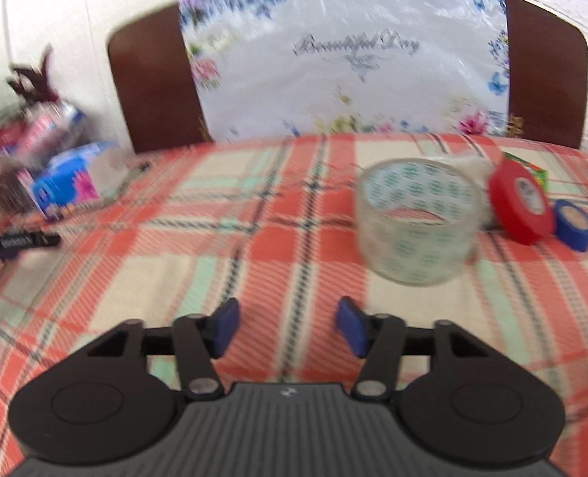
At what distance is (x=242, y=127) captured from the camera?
395 mm

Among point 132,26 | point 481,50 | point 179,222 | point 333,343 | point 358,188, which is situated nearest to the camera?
point 333,343

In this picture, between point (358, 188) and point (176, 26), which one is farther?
point (176, 26)

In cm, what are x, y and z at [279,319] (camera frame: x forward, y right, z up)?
(15.5, -0.8, -4.5)

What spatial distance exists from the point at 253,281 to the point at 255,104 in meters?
0.291

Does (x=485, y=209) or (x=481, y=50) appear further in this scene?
(x=481, y=50)

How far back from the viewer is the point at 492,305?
13.5cm

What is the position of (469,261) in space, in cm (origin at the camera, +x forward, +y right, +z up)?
(16.3, 11.7, -1.5)

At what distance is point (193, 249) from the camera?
8.16 inches

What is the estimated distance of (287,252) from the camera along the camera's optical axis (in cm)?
19.5

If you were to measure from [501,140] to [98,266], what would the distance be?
49.7 centimetres

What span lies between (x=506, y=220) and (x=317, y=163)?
0.188 m

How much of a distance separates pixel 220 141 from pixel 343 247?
309 millimetres

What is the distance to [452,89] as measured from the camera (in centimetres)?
31.0

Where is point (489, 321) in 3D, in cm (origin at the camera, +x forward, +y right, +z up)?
(12.8, 11.1, -4.7)

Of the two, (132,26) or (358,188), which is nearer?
(358,188)

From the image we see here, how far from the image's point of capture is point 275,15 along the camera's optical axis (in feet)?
0.930

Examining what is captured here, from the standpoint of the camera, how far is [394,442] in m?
0.040

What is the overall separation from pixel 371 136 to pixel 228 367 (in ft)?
1.016

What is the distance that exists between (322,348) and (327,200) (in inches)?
5.12

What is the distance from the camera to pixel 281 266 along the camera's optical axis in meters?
0.185

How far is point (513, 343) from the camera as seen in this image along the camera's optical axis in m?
0.113

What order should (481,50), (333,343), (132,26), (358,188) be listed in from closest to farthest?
(333,343)
(358,188)
(481,50)
(132,26)
